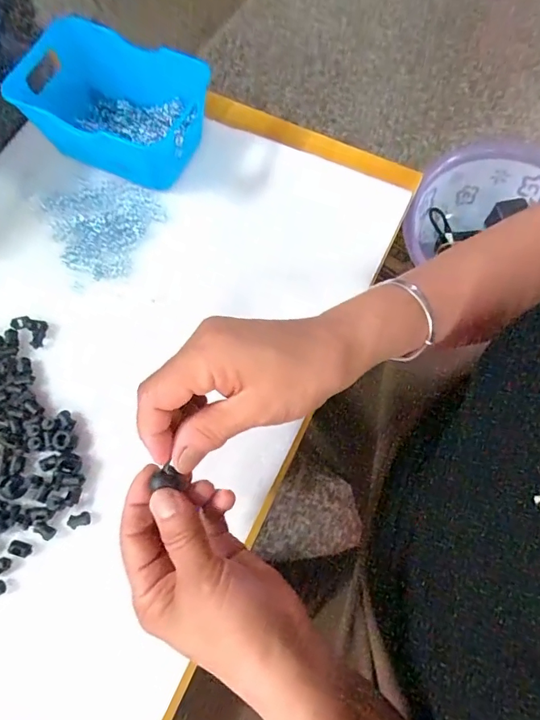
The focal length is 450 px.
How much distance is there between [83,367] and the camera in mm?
376

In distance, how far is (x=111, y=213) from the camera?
416mm

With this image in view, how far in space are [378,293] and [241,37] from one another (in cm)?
112.8

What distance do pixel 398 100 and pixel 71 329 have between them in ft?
3.580

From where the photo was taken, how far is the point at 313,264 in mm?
417

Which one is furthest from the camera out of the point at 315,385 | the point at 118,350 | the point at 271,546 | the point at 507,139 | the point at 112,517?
the point at 507,139

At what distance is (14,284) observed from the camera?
0.401m

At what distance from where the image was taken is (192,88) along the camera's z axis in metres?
0.409

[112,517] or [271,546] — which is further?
[271,546]

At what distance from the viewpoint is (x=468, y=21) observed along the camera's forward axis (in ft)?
3.842

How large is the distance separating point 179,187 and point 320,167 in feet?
0.440

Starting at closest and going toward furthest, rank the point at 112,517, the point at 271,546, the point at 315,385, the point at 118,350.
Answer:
the point at 315,385 → the point at 112,517 → the point at 118,350 → the point at 271,546

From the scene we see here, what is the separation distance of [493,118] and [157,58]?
99.5 centimetres

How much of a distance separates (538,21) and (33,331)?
1421mm

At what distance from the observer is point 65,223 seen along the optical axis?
1.366 feet

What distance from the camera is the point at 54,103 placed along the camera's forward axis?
17.01 inches

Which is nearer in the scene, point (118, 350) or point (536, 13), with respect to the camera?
point (118, 350)

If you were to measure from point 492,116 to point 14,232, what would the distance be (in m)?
1.127

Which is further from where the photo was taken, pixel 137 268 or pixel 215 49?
pixel 215 49

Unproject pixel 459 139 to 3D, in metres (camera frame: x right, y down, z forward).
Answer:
(0.446, -0.518, 1.071)

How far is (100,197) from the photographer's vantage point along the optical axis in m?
0.425

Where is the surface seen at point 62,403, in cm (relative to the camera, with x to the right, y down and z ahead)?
(-16.4, 3.5, 36.2)

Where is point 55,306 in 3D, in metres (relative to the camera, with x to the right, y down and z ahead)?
(-0.182, -0.045, 0.393)
